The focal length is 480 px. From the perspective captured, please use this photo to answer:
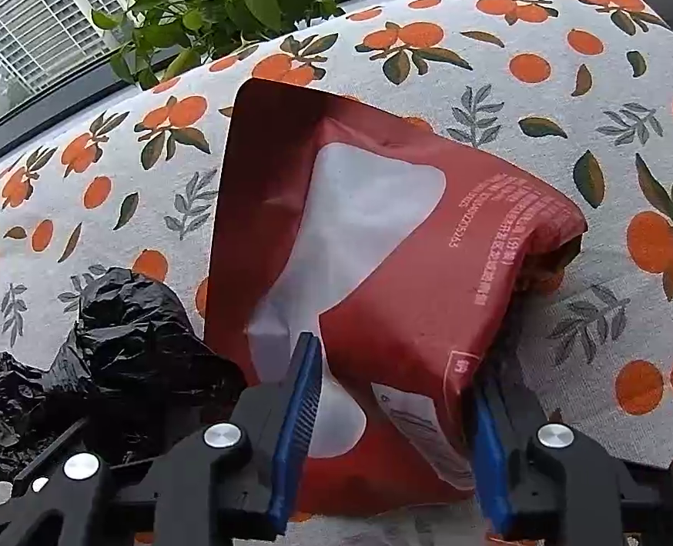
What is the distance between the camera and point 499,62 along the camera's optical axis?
20.4cm

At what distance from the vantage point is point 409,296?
10.6cm

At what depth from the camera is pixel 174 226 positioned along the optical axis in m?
0.213

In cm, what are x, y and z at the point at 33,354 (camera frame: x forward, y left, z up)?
(20.9, 15.9, -4.5)

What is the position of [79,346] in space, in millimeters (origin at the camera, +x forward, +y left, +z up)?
(158, 97, -29)

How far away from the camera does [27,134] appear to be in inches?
38.05

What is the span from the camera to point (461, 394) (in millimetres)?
90

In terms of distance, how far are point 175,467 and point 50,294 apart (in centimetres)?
19.4

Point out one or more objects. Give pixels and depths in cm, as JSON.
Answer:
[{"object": "black bag", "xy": [126, 343], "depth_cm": 15.6}, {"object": "red snack pouch", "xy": [388, 274], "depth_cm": 11.3}]

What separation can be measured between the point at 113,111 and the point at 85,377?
201 millimetres

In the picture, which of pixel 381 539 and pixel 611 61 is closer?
pixel 381 539

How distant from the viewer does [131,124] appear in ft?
0.833

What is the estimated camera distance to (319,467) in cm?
14.7

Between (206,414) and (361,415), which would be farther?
(206,414)

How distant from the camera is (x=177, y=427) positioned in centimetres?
16.2

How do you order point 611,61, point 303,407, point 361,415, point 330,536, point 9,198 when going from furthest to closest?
point 9,198
point 611,61
point 330,536
point 361,415
point 303,407

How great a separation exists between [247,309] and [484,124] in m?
0.128
